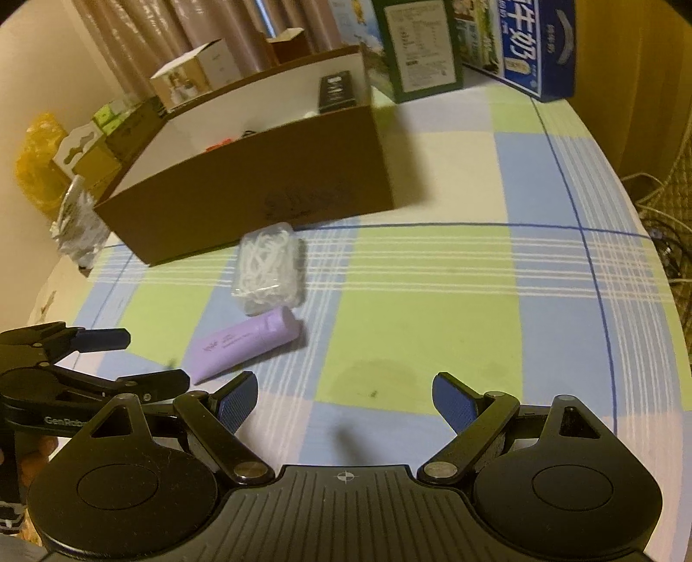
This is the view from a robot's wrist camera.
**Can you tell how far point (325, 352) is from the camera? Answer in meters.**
approximately 0.251 meters

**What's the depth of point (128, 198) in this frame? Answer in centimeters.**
approximately 28.6 centimeters

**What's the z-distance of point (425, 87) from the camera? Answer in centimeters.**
approximately 42.4 centimeters

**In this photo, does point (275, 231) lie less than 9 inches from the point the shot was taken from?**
no

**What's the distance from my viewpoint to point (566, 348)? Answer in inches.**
approximately 7.7 inches

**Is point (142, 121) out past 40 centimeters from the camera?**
yes

